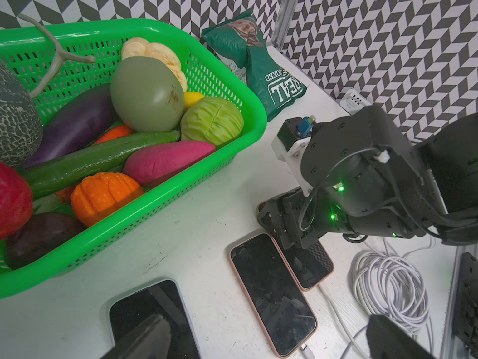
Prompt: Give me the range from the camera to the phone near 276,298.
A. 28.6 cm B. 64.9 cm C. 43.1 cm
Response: A.

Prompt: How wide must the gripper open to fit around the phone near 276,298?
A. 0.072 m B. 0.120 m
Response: A.

